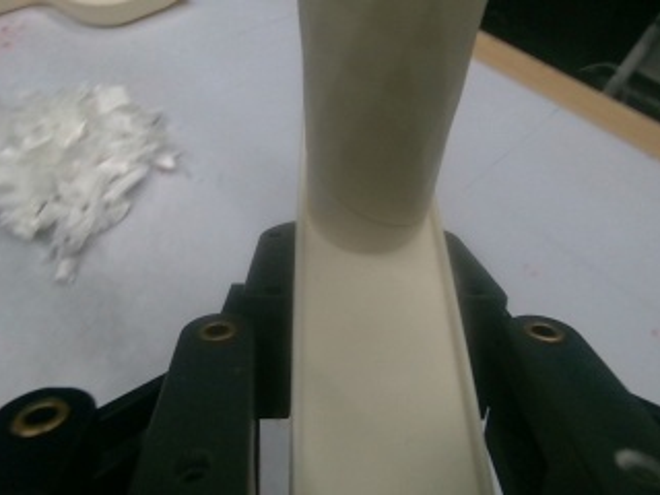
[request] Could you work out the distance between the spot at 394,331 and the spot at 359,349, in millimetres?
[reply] 7 mm.
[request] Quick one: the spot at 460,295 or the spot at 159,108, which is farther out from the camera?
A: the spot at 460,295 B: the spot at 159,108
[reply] B
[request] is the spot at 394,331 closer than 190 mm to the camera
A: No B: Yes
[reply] B
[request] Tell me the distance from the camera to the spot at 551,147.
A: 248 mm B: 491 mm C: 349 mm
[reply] C
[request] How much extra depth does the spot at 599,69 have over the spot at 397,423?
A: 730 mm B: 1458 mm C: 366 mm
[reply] B
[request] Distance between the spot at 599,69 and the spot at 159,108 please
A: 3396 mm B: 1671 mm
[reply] B
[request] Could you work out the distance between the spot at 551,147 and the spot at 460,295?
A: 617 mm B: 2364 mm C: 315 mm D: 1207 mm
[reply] C
